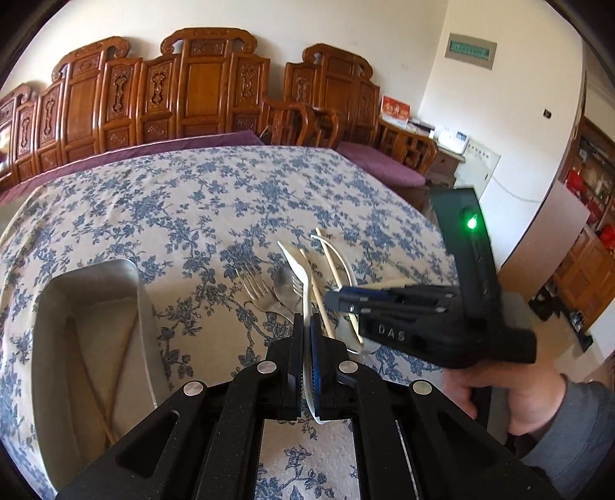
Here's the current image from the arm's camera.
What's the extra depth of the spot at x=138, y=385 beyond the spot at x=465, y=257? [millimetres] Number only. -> 31
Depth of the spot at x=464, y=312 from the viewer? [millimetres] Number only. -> 115
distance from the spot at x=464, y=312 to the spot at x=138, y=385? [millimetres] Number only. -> 250
